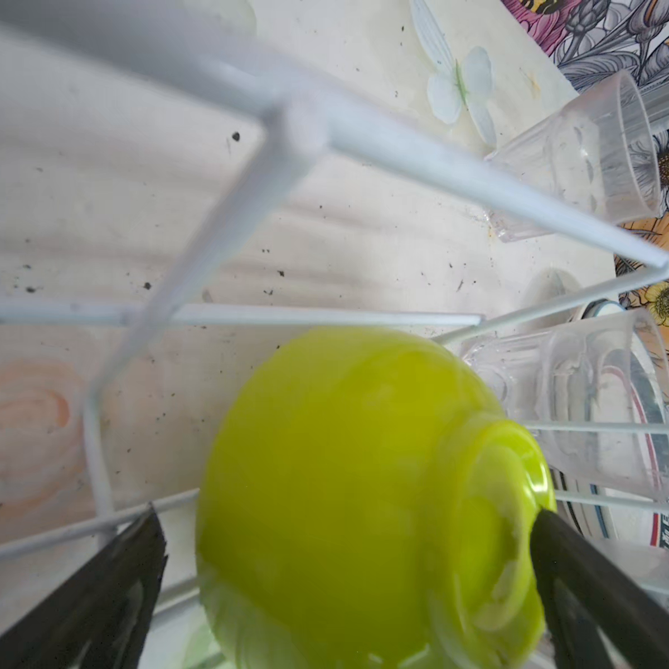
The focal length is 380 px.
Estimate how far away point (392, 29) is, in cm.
22.8
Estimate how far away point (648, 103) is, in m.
0.496
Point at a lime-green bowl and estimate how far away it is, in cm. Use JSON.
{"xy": [375, 493], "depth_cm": 7.7}
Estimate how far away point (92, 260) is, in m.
0.114
